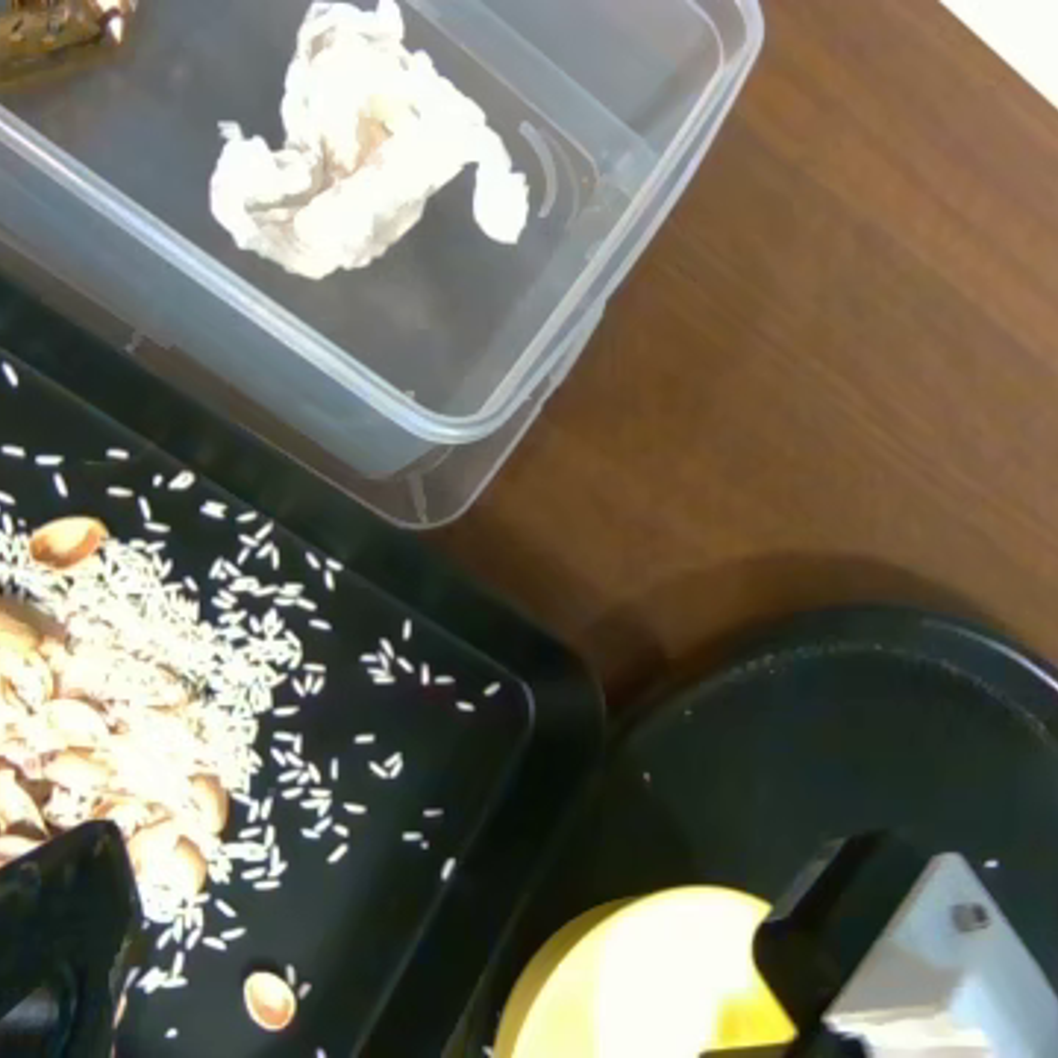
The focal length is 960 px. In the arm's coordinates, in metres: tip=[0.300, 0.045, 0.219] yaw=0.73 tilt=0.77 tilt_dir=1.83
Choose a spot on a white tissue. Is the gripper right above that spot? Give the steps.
White tissue: pixel (357, 148)
Going straight down, the gripper lands at: (313, 779)
Error right in the image ≈ -0.006 m (measured in the arm's xy plane; from this camera angle, the point appears right of the landing spot)
Error up in the image ≈ 0.191 m
Image right, in the arm's axes = (cos(yaw), sin(yaw)) = (cos(0.73), sin(0.73)) = (0.745, 0.667)
Image up, in the arm's axes = (-sin(yaw), cos(yaw)) = (-0.667, 0.745)
Move = error right · image right + error up · image up = -0.006 · (0.745, 0.667) + 0.191 · (-0.667, 0.745) = (-0.132, 0.138) m
Target = tip + move = (0.300, 0.045) + (-0.132, 0.138) = (0.168, 0.183) m
Length of the move = √((-0.132)² + 0.138²) = 0.191 m
Lined up (within 0.02 m)? 0.191 ≥ 0.02, so no
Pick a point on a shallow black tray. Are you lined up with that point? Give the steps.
Shallow black tray: pixel (459, 662)
Going straight down, the gripper lands at: (313, 779)
Error right in the image ≈ 0.045 m
Error up in the image ≈ 0.037 m
Image right, in the arm's axes = (cos(yaw), sin(yaw)) = (cos(0.73), sin(0.73)) = (0.745, 0.667)
Image up, in the arm's axes = (-sin(yaw), cos(yaw)) = (-0.667, 0.745)
Move = error right · image right + error up · image up = 0.045 · (0.745, 0.667) + 0.037 · (-0.667, 0.745) = (0.009, 0.058) m
Target = tip + move = (0.300, 0.045) + (0.009, 0.058) = (0.309, 0.103) m
Length of the move = √(0.009² + 0.058²) = 0.059 m
Lined up (within 0.02 m)? 0.059 ≥ 0.02, so no
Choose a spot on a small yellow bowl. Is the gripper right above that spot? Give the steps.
Small yellow bowl: pixel (636, 971)
Going straight down, the gripper lands at: (313, 779)
Error right in the image ≈ 0.094 m
Error up in the image ≈ -0.056 m
Image right, in the arm's axes = (cos(yaw), sin(yaw)) = (cos(0.73), sin(0.73)) = (0.745, 0.667)
Image up, in the arm's axes = (-sin(yaw), cos(yaw)) = (-0.667, 0.745)
Move = error right · image right + error up · image up = 0.094 · (0.745, 0.667) + (-0.056) · (-0.667, 0.745) = (0.107, 0.021) m
Target = tip + move = (0.300, 0.045) + (0.107, 0.021) = (0.407, 0.066) m
Length of the move = √(0.107² + 0.021²) = 0.109 m
Lined up (within 0.02 m)? 0.109 ≥ 0.02, so no
